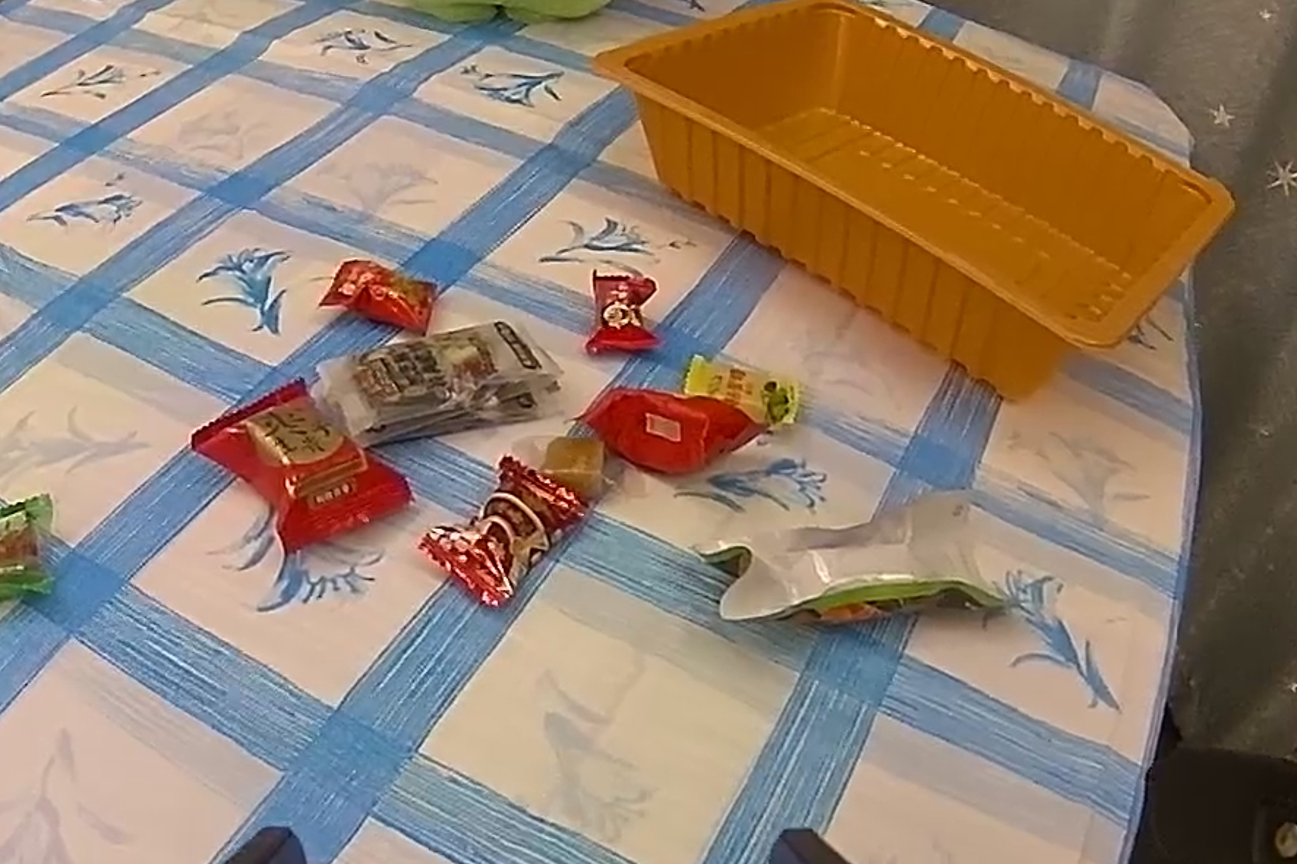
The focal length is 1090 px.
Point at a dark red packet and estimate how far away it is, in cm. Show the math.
Location: (669, 432)
Endpoints: (583, 420), (742, 444)
Span in pixels = √((742 - 583)² + (444 - 420)²) = 161 px
Real span ≈ 5.8 cm
Distance from the camera = focal length · real span / span in pixels = 1090 · 5.8 / 161 = 39.3 cm
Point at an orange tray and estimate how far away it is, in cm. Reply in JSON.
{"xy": [1003, 227], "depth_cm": 53.1}
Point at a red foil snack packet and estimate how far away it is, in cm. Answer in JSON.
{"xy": [303, 464], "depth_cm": 35.5}
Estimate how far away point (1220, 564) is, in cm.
104.7
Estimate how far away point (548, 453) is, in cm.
39.2
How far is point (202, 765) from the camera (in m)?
0.316
